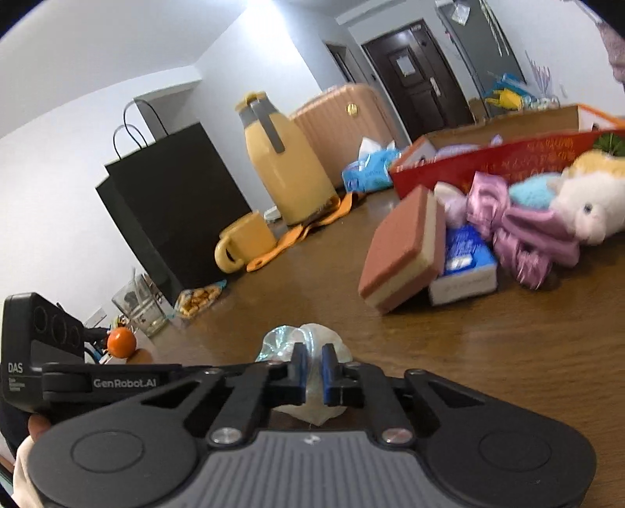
[request] Which sits closer to the camera, the surface at 528,399 or the surface at 332,162, in this frame? Tell me briefly.
[reply] Looks like the surface at 528,399.
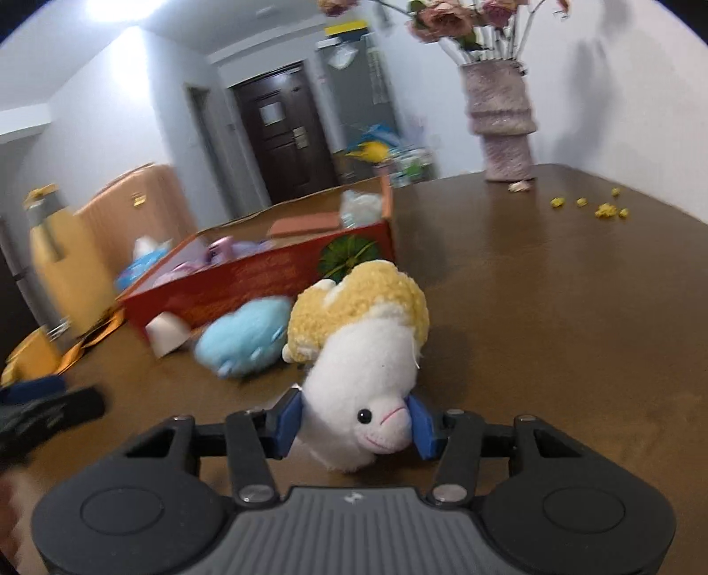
[request] Which sits closer to the camera, the surface at 267,332 or the surface at 482,388, in this frame? Tell me briefly.
[reply] Looks like the surface at 482,388.
